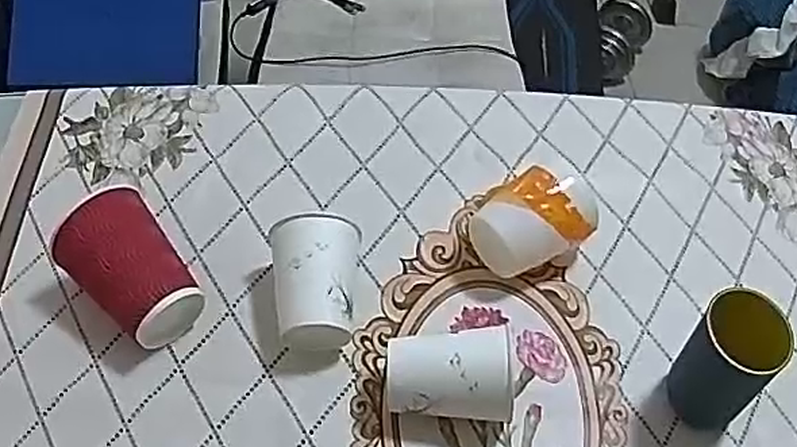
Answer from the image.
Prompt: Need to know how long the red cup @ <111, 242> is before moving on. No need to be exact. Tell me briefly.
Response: 13cm, roughly.

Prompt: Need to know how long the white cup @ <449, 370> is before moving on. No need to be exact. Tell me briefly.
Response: 9cm, roughly.

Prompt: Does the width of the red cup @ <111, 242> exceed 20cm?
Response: No.

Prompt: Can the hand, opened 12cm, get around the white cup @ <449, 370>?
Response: Yes.

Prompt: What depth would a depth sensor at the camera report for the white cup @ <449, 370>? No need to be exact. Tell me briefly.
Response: Somewhere near 57cm.

